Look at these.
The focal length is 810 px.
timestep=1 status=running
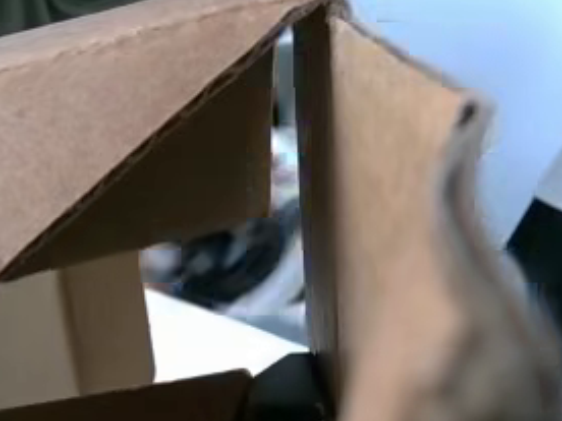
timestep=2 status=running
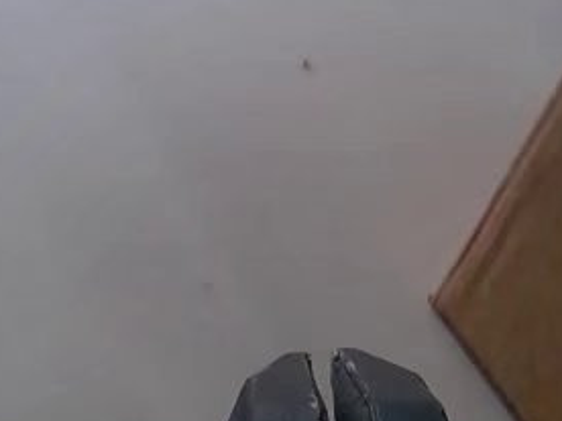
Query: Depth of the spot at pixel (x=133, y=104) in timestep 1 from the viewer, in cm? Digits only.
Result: 6.0
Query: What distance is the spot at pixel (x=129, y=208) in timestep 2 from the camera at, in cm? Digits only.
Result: 15.0
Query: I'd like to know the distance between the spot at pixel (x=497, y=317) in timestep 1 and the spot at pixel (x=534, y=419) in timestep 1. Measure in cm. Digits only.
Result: 1.0
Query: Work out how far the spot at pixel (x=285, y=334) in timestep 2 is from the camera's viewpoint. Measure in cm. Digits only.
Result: 13.9
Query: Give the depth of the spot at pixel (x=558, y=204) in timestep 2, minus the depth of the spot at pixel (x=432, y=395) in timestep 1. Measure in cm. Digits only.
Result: 5.9
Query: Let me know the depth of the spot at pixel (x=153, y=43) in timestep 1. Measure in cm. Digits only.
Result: 6.3
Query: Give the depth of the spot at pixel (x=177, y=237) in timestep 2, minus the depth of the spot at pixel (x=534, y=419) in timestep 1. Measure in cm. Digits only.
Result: 7.9
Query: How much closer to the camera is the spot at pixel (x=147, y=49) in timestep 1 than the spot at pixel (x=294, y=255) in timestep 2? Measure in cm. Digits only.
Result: 9.1
